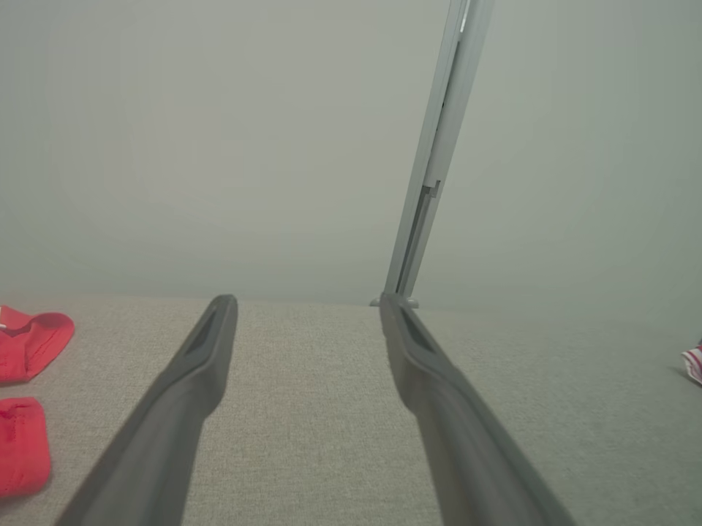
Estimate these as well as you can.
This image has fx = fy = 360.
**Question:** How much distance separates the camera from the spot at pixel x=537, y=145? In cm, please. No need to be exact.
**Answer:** about 75 cm

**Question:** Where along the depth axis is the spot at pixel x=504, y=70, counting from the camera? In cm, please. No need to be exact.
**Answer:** about 68 cm

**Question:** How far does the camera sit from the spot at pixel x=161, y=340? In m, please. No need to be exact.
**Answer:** about 0.32 m

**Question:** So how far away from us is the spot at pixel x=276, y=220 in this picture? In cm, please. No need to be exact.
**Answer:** about 68 cm

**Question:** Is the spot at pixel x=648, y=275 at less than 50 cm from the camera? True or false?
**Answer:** false

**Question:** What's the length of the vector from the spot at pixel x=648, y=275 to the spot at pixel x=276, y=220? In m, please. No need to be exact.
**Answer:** about 0.92 m

